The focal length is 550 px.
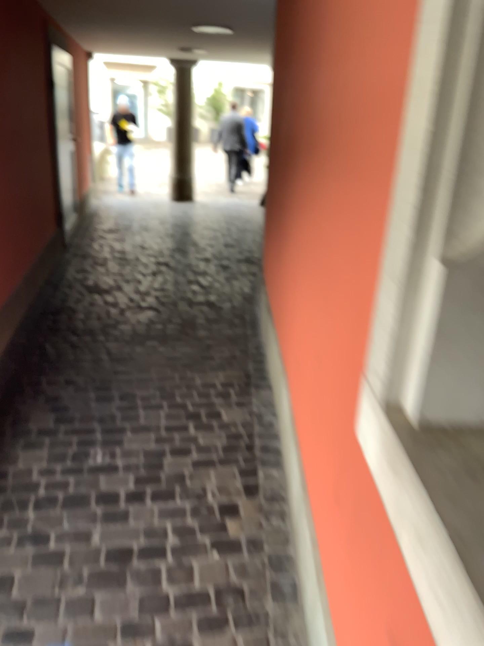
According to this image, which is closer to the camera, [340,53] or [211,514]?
[340,53]

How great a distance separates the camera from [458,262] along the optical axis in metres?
0.75

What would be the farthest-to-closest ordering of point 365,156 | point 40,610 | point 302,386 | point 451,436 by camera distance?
point 302,386 → point 40,610 → point 365,156 → point 451,436

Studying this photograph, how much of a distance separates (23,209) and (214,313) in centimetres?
145

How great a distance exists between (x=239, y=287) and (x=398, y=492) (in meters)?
3.77

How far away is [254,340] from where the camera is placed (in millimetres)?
3453

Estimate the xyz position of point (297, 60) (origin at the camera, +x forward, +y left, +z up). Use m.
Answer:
(2.51, -0.26, 1.17)

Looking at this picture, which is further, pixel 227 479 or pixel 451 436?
pixel 227 479

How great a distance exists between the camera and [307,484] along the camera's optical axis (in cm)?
157

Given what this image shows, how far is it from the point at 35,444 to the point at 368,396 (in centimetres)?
174

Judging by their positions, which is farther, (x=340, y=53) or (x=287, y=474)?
(x=287, y=474)

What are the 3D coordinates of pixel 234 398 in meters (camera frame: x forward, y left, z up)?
(2.73, 0.03, -0.41)

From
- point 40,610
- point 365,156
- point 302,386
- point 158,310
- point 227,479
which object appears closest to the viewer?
point 365,156

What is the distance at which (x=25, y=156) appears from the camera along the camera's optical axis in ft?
11.9

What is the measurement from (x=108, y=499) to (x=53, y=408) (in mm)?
740

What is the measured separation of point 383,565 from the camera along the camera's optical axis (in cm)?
87

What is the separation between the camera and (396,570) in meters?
0.82

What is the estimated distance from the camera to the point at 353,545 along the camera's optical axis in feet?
3.48

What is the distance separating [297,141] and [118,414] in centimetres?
150

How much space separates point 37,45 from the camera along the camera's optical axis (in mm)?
4062

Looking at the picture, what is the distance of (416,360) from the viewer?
2.68 feet

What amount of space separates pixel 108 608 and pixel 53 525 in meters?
0.40

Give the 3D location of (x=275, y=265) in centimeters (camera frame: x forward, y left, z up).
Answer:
(285, -18, 27)
